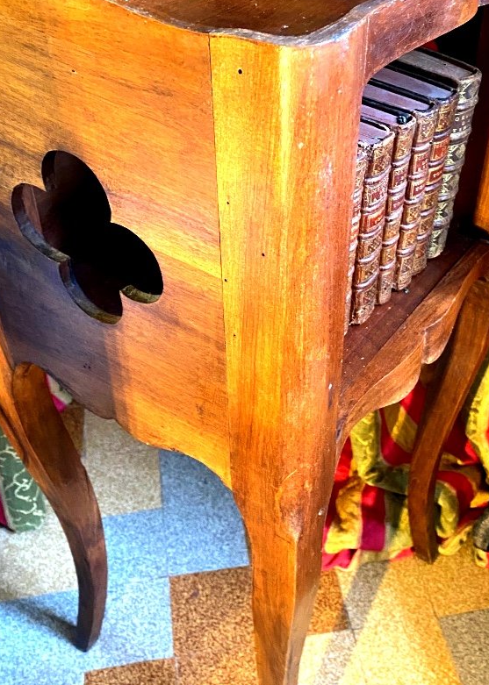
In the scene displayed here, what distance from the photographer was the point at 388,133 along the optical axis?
681mm

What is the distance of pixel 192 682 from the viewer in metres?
1.22

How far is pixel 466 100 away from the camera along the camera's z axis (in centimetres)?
77

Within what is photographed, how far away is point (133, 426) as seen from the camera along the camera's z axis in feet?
2.58

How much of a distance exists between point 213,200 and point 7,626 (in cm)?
99

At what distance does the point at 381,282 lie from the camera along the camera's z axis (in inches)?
31.8

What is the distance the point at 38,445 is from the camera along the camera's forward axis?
38.2 inches

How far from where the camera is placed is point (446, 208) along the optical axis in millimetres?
845

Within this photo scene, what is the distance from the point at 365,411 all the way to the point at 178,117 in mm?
368

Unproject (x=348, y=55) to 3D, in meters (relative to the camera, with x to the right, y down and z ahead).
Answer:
(0.06, -0.17, 0.47)

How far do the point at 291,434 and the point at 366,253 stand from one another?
206mm

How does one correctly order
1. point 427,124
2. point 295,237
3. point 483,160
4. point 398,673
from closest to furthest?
1. point 295,237
2. point 427,124
3. point 483,160
4. point 398,673

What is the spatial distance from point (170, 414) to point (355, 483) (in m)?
0.75

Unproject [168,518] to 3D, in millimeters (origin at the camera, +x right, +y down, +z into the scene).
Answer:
(-136, 313, 1445)

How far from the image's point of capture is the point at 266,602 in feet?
2.63

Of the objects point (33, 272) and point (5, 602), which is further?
point (5, 602)

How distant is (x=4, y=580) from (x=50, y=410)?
53 centimetres

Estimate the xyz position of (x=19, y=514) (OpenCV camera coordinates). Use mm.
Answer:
(-395, 300, 1422)

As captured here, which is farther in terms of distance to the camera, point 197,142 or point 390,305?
point 390,305

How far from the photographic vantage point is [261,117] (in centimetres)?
47

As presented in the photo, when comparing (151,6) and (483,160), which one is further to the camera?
(483,160)

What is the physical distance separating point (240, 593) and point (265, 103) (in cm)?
102

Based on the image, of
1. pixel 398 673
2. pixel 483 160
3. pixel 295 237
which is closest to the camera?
pixel 295 237
